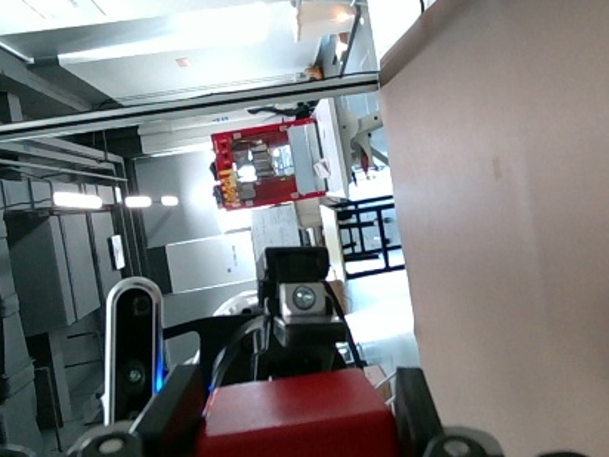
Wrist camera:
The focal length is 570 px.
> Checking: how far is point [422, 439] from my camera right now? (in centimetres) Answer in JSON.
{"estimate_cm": 12.3}
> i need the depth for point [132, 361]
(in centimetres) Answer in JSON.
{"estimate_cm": 32.2}
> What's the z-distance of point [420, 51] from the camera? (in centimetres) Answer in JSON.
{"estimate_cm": 101.9}
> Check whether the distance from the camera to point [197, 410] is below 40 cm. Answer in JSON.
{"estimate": true}
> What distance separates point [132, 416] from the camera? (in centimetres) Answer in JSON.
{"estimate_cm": 31.0}
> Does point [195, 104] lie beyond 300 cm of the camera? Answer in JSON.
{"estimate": false}
